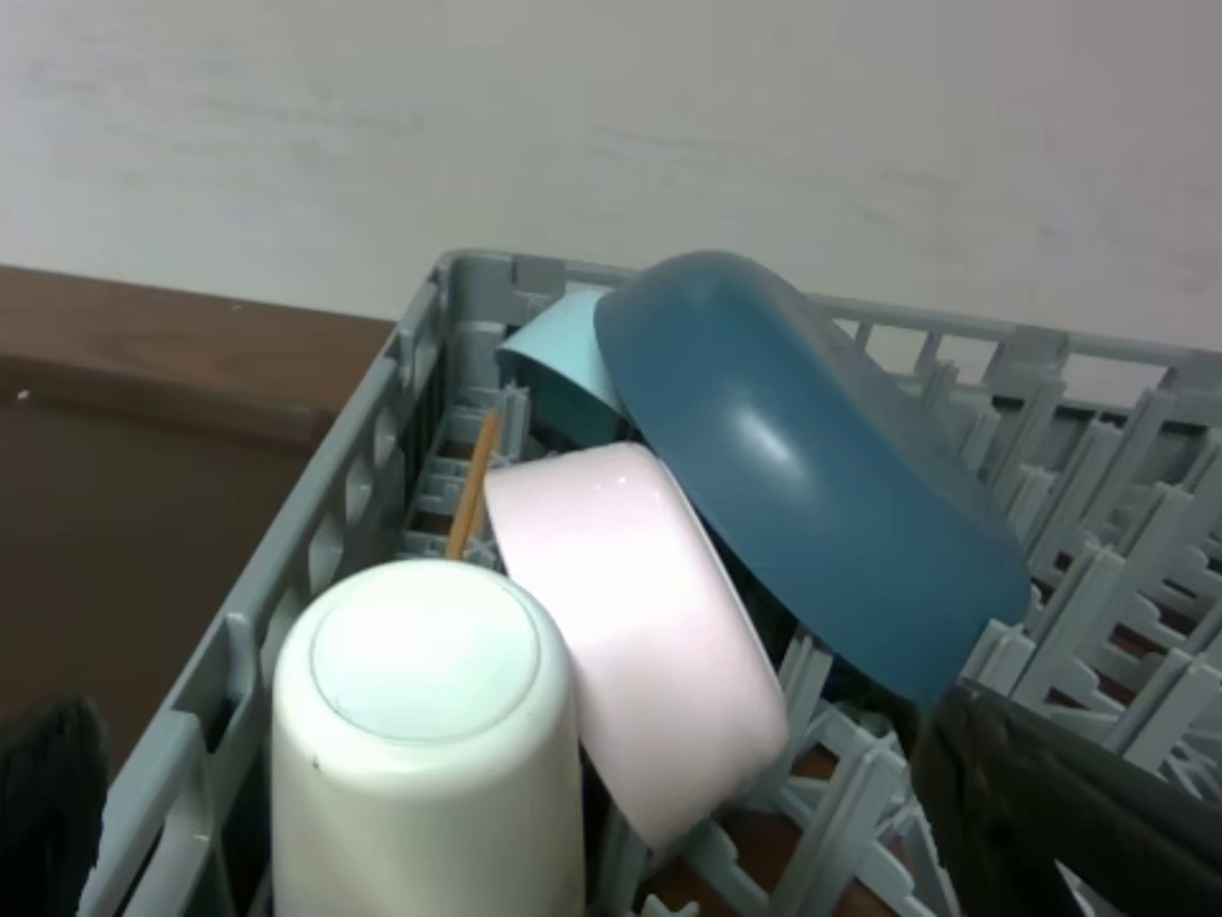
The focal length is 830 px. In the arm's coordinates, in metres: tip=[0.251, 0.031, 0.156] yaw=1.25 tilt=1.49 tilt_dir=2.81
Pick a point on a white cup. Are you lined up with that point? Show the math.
White cup: pixel (423, 806)
Going straight down, the gripper lands: below the picture
Gap right in the picture ~ -0.010 m
Gap up in the picture ~ 0.029 m
Picture right, in the arm's axes = (cos(yaw), sin(yaw)) = (cos(1.25), sin(1.25)) = (0.315, 0.949)
Picture up, in the arm's axes = (-sin(yaw), cos(yaw)) = (-0.949, 0.315)
Move = gap right * picture right + gap up * picture up = -0.010 * (0.315, 0.949) + 0.029 * (-0.949, 0.315) = (-0.031, 0.000) m
Goal = tip + move = (0.251, 0.031) + (-0.031, 0.000) = (0.220, 0.031) m
Length of the move = sqrt((-0.031)**2 + 0.000**2) = 0.031 m
Lined up (within 0.02 m)? 0.031 >= 0.02, so no
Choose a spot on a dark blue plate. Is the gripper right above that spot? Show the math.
Dark blue plate: pixel (831, 487)
Going straight down, the gripper lands: below the picture
Gap right in the picture ~ 0.099 m
Gap up in the picture ~ 0.139 m
Picture right, in the arm's axes = (cos(yaw), sin(yaw)) = (cos(1.25), sin(1.25)) = (0.315, 0.949)
Picture up, in the arm's axes = (-sin(yaw), cos(yaw)) = (-0.949, 0.315)
Move = gap right * picture right + gap up * picture up = 0.099 * (0.315, 0.949) + 0.139 * (-0.949, 0.315) = (-0.101, 0.138) m
Goal = tip + move = (0.251, 0.031) + (-0.101, 0.138) = (0.150, 0.169) m
Length of the move = sqrt((-0.101)**2 + 0.138**2) = 0.171 m
Lined up (within 0.02 m)? 0.171 >= 0.02, so no
